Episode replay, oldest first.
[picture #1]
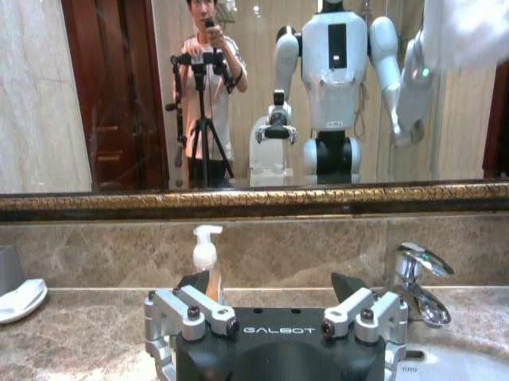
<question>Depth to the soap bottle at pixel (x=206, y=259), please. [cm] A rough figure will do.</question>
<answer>45 cm</answer>
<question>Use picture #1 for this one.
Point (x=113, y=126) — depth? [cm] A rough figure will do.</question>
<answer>189 cm</answer>
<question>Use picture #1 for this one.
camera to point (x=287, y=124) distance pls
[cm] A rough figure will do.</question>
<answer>92 cm</answer>
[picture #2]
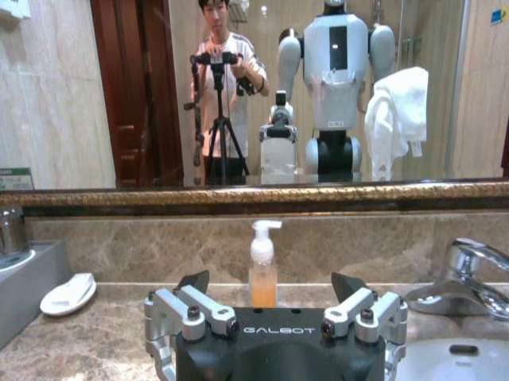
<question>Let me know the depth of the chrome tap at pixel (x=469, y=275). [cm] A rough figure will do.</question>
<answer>45 cm</answer>
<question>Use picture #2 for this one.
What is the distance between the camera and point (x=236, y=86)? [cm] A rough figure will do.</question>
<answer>159 cm</answer>
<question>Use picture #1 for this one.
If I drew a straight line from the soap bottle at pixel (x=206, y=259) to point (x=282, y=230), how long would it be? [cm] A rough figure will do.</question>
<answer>17 cm</answer>
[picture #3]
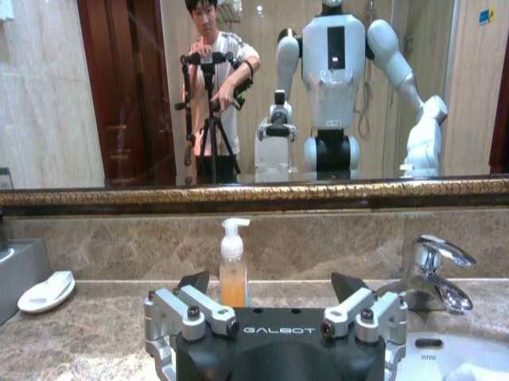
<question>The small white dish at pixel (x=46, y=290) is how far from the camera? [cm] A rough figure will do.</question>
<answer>57 cm</answer>
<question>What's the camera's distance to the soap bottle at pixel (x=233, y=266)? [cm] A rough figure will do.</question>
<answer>47 cm</answer>
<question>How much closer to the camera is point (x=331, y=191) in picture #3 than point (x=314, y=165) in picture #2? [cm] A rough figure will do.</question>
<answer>66 cm</answer>
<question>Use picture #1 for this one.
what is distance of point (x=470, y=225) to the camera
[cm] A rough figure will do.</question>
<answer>52 cm</answer>
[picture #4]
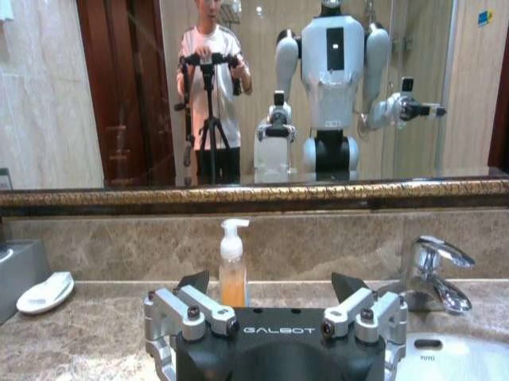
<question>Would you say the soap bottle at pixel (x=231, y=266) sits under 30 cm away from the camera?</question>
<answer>no</answer>
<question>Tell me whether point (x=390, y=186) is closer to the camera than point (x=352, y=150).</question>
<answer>yes</answer>
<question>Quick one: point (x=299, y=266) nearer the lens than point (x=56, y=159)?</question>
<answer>yes</answer>
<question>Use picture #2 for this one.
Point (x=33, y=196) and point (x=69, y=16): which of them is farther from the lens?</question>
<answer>point (x=69, y=16)</answer>
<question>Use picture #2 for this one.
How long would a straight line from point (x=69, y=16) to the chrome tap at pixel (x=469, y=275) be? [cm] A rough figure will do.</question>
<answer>136 cm</answer>
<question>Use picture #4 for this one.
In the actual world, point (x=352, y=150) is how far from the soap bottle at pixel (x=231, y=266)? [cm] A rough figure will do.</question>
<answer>93 cm</answer>
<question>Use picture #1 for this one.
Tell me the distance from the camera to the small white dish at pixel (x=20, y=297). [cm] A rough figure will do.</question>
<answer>55 cm</answer>
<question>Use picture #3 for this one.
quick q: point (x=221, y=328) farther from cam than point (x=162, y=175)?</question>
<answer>no</answer>
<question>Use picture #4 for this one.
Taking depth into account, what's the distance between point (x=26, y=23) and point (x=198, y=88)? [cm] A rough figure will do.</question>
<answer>83 cm</answer>
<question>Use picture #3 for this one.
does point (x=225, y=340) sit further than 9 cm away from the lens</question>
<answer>yes</answer>
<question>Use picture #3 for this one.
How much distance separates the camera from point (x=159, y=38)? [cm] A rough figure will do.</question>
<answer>182 cm</answer>
